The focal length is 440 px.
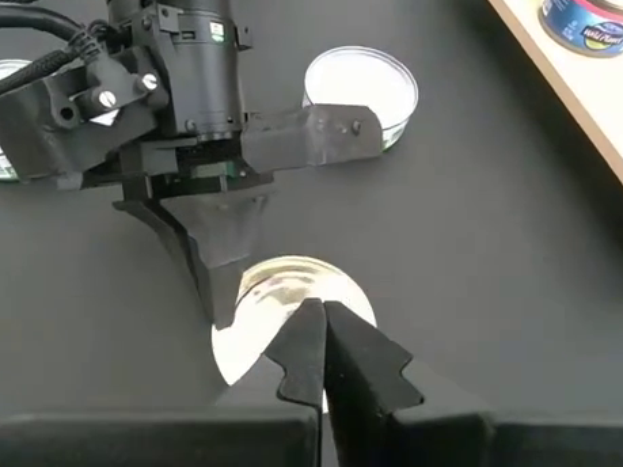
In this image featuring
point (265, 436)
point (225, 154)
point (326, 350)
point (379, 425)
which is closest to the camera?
point (265, 436)

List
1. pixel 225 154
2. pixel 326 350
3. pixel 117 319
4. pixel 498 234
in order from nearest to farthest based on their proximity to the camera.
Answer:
pixel 326 350 < pixel 225 154 < pixel 117 319 < pixel 498 234

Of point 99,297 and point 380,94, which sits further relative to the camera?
point 380,94

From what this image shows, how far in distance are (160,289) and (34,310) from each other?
76mm

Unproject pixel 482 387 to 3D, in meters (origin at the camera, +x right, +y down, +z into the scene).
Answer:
(0.104, 0.095, 0.273)

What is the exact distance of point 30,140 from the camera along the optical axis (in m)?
0.149

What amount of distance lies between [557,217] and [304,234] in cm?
19.3

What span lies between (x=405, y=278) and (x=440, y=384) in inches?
9.42

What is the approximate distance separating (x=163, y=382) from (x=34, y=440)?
9.36 inches

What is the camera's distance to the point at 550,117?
1.279 feet

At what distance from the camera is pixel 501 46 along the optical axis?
1.402 feet

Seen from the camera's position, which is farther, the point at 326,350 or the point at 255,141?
the point at 255,141

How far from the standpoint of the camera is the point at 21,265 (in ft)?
0.887

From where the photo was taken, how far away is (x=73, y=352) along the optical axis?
25.0cm

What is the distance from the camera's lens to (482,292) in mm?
303

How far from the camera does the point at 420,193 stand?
335 millimetres

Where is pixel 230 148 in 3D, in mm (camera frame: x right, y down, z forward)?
(-36, -37, 191)

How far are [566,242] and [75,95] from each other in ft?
1.082

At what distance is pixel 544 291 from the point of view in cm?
30.9

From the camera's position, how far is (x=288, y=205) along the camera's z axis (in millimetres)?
316

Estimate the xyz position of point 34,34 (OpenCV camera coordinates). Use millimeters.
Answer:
(-238, -171, 364)

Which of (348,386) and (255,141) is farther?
(255,141)

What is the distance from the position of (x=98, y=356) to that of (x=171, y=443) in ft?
0.832
